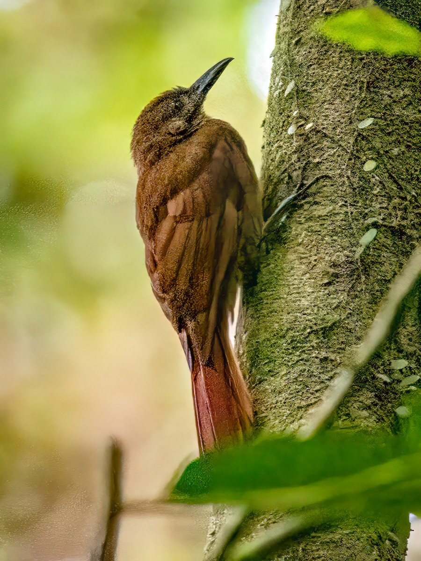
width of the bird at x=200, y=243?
Around 5.6cm, I'd say.
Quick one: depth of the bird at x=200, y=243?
I'd estimate 27.5cm.
